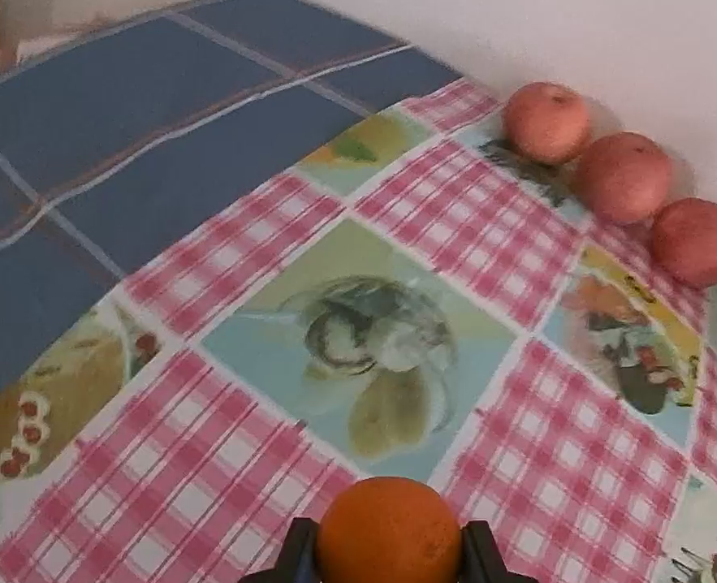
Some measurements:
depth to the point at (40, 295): 20.4 cm
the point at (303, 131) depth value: 32.7 cm
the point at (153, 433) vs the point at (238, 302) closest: the point at (153, 433)
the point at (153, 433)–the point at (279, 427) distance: 5.2 cm
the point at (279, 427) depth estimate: 19.4 cm
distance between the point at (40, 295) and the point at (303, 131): 19.6 cm
